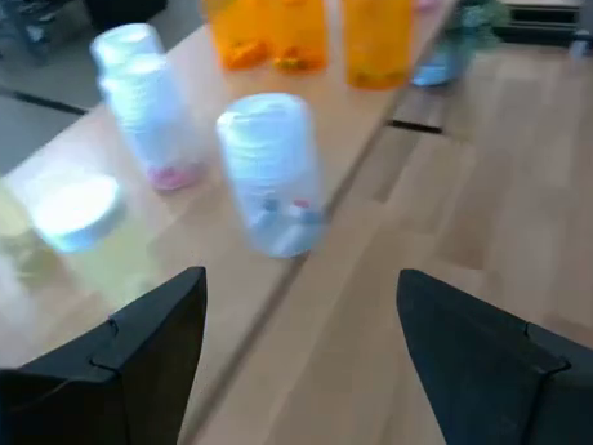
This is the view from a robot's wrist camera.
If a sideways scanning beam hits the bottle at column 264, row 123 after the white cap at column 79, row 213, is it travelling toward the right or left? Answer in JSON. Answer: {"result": "right"}
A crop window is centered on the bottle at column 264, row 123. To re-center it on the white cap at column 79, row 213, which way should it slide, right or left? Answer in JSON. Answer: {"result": "left"}
